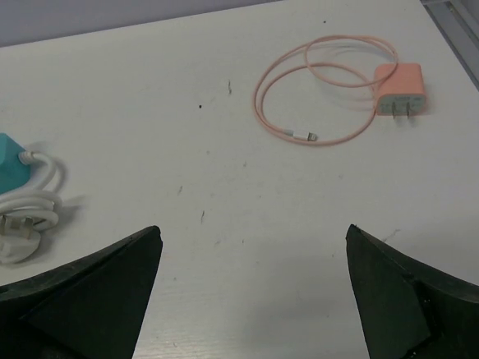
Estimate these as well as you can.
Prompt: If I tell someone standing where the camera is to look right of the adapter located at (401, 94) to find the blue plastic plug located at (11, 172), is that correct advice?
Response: No

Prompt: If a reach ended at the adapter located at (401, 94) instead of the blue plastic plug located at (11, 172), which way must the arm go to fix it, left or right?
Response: Left

